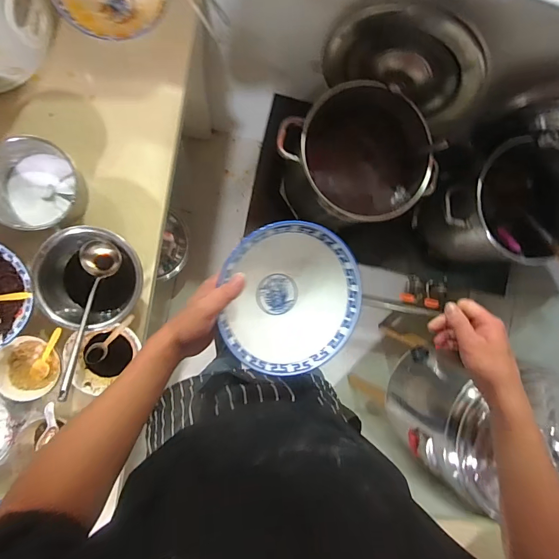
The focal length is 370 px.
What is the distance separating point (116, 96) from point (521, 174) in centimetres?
101.7

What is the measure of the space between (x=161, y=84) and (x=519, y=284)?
1.17 metres

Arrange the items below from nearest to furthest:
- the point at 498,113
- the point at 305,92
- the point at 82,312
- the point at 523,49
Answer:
1. the point at 82,312
2. the point at 523,49
3. the point at 498,113
4. the point at 305,92

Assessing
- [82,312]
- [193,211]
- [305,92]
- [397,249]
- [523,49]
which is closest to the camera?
[82,312]

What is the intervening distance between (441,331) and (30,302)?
0.66 m

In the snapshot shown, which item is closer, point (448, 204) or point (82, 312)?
point (82, 312)

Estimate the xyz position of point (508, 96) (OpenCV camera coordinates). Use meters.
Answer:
(0.533, -0.427, 0.873)

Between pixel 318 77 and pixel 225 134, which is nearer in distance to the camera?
pixel 318 77

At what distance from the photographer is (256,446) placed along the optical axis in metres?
0.41

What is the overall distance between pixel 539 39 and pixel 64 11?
92.1 cm

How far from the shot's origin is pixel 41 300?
61.0cm

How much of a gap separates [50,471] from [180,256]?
3.290 ft

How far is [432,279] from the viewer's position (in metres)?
1.28

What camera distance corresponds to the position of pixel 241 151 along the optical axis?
1.40 meters

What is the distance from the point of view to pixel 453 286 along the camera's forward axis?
1.28 m

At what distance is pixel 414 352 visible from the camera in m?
1.11

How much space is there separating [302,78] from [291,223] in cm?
69.8

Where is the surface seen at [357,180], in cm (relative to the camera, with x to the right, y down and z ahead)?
(21.8, -27.7, 104.3)

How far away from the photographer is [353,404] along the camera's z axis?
5.071 ft

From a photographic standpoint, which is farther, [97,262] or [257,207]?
[257,207]

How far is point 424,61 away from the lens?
0.79m

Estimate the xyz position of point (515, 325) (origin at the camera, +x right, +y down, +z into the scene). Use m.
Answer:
(0.777, 0.151, 1.234)

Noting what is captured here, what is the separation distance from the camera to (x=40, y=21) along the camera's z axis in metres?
0.62
